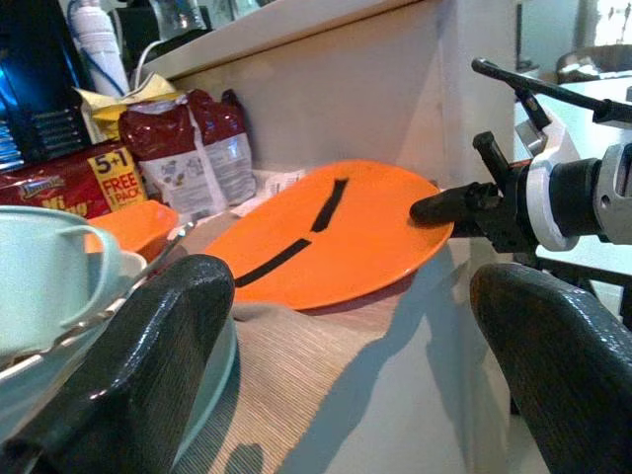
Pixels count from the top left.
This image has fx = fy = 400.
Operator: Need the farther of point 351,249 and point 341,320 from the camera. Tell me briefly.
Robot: Point 351,249 is the more distant one.
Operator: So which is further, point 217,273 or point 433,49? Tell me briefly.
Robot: Looks like point 433,49.
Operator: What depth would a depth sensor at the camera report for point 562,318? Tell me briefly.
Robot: 7.0 centimetres or so.
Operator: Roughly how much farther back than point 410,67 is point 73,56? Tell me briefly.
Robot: I'd say 29.7 centimetres.
